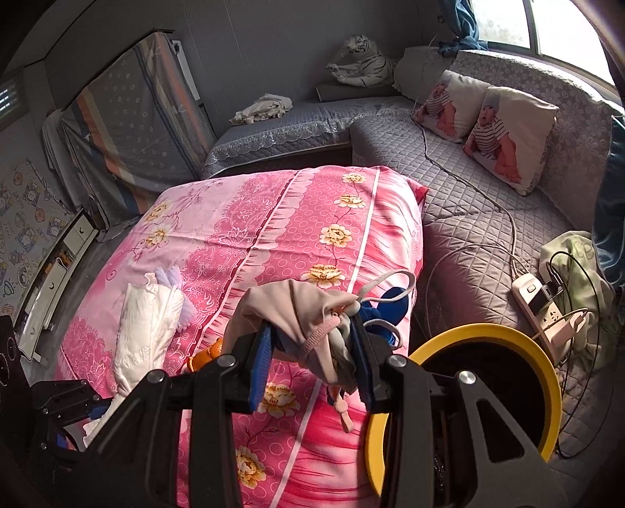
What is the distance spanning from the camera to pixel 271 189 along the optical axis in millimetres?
512

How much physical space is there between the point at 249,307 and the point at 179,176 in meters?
2.28

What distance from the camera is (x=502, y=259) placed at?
0.41 m

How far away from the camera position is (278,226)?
423 mm

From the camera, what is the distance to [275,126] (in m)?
1.43

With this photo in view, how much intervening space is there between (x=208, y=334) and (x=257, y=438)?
164 millimetres

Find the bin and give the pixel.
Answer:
(547, 364)

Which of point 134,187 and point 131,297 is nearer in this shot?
point 131,297

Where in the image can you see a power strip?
[545, 312]

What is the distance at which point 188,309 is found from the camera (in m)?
0.30

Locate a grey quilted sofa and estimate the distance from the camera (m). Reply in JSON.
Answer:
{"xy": [469, 195], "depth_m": 0.587}

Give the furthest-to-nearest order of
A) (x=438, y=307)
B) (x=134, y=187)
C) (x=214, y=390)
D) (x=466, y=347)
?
(x=134, y=187)
(x=438, y=307)
(x=466, y=347)
(x=214, y=390)

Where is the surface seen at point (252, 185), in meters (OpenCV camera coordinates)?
(-0.141, -0.164, 0.544)

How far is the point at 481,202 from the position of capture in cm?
56.2

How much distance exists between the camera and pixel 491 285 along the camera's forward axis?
380 mm

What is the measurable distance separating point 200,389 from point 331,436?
0.646 ft

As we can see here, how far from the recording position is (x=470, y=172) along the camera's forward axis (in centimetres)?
67.6

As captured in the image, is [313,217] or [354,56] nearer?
[313,217]

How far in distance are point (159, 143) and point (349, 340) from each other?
2.30 m

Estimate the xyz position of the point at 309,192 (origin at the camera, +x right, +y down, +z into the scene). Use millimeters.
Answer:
(-6, -123, 468)
